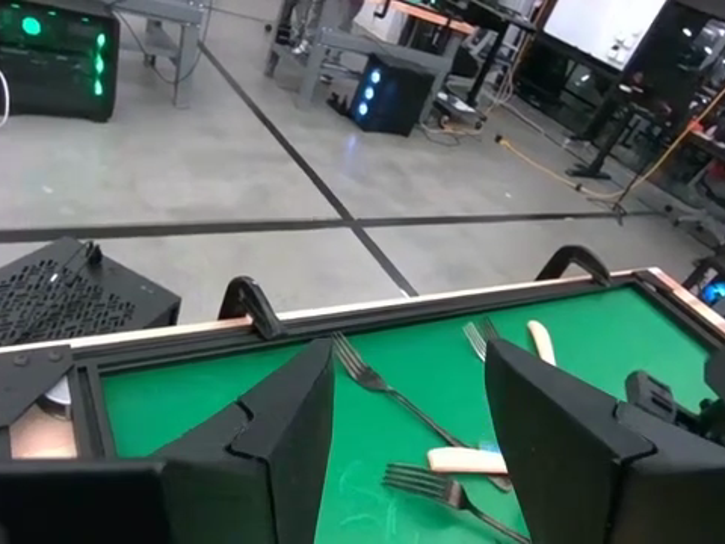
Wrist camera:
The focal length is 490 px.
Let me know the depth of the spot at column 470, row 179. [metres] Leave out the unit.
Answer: 3.224
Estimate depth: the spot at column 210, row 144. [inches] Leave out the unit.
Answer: 95.0
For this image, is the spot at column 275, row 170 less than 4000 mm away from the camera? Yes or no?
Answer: Yes.
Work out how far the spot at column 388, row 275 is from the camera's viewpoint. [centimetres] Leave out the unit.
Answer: 204.1
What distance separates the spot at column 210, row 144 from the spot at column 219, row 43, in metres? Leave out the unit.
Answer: 1.700
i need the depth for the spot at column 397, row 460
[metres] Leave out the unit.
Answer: 0.405
